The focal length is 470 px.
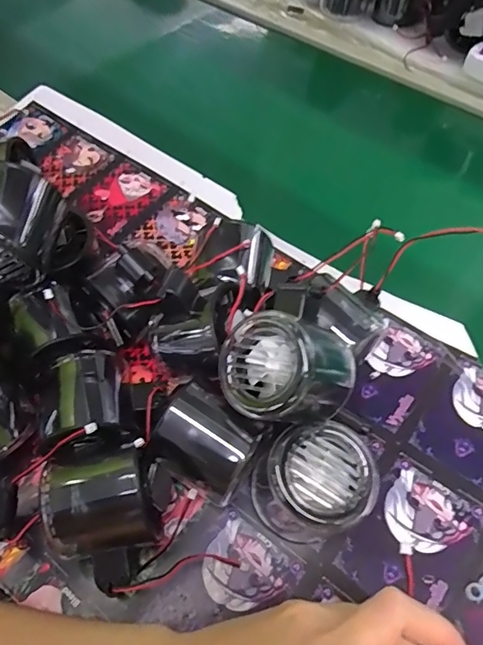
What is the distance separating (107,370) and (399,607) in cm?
19.5

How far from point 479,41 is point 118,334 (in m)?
0.489

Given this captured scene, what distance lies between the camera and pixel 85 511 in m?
0.238

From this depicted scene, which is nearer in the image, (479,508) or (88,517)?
(88,517)

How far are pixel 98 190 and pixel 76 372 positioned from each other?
205 mm

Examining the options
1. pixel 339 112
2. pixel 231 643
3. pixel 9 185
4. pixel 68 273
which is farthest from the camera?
pixel 339 112

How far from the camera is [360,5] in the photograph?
1.916ft

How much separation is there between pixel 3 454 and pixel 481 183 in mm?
634

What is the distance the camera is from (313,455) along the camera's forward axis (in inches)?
9.89

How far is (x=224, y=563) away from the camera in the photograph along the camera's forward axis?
10.32 inches

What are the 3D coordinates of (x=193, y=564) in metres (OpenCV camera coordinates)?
(-0.029, 0.143, 0.266)

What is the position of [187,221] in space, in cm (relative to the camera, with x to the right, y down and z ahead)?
(-4.8, -8.6, 40.7)

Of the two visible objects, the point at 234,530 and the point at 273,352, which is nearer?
the point at 273,352

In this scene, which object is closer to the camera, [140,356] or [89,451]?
[89,451]

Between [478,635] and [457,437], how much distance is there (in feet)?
0.360

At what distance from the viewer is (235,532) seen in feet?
0.892

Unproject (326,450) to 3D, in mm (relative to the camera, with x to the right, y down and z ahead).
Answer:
(45, 70, 252)

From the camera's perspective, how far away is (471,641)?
24.6cm

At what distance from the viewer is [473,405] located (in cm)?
31.8

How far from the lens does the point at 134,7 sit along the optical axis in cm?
74.4

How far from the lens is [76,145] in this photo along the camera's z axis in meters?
0.442

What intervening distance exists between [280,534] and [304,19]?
596 millimetres

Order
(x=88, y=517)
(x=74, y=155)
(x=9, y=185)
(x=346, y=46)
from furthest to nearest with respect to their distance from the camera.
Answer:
(x=346, y=46)
(x=74, y=155)
(x=9, y=185)
(x=88, y=517)
